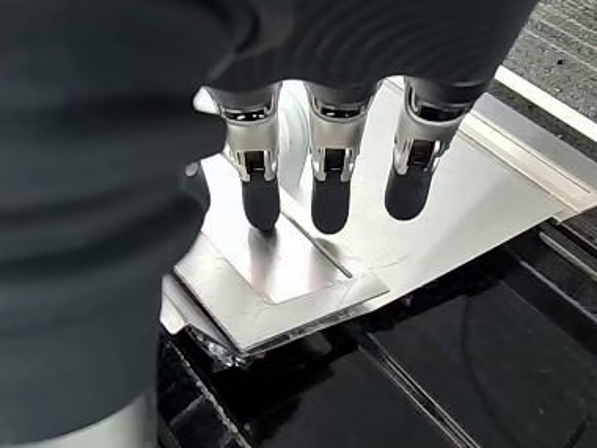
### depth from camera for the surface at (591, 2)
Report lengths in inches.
25.9 inches.

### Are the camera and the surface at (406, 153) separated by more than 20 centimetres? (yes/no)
No.

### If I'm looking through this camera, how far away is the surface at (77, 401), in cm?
6.9 centimetres.

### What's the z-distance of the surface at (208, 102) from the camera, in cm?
20.4 centimetres.

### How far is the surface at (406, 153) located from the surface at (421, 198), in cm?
2.8 centimetres.

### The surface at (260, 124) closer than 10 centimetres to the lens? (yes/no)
No.

